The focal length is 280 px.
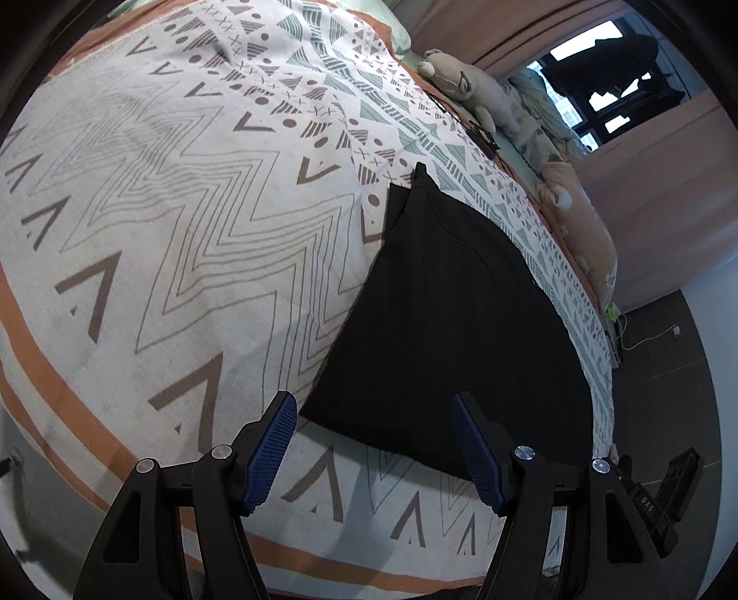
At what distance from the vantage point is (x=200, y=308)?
0.117m

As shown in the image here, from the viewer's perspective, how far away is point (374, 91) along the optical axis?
15.45 inches

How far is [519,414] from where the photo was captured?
0.261 m

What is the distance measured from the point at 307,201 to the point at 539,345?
0.360 m

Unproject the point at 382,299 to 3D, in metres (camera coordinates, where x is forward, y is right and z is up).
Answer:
(0.180, 0.007, 0.013)

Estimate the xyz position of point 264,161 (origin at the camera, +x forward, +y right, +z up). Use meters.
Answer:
(0.187, -0.084, 0.125)

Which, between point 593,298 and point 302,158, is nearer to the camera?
point 302,158

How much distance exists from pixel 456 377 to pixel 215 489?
188 mm

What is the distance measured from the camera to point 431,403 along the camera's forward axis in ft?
0.597

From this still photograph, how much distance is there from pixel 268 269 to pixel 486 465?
0.457 feet

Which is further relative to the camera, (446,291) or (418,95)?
(418,95)

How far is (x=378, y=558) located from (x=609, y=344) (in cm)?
192.3

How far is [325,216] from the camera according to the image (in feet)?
0.628

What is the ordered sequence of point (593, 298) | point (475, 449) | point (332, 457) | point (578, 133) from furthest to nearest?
1. point (578, 133)
2. point (593, 298)
3. point (332, 457)
4. point (475, 449)

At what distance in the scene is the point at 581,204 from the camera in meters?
0.841

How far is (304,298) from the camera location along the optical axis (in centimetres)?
15.4

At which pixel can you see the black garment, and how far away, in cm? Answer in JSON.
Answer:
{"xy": [452, 323], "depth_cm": 23.2}

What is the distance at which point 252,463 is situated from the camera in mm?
71
